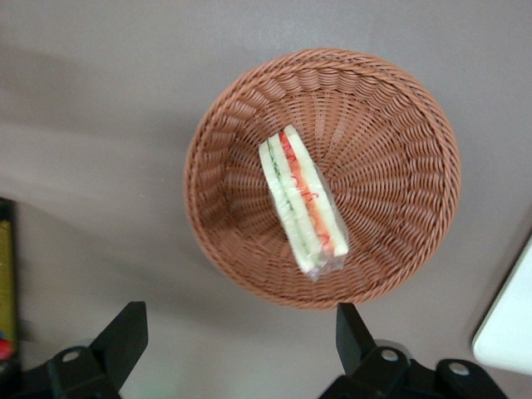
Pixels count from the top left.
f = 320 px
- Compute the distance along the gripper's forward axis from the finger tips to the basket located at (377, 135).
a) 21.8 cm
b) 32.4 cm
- a
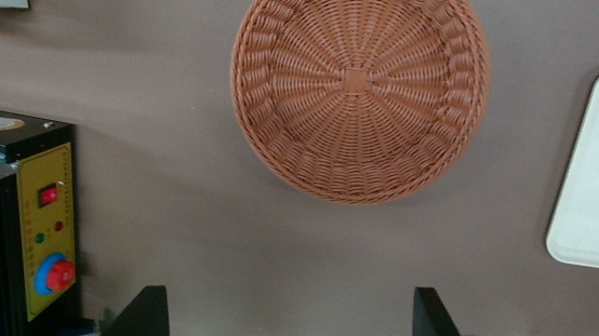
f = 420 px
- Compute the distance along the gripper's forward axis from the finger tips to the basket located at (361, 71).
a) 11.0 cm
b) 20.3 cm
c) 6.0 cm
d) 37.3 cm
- d
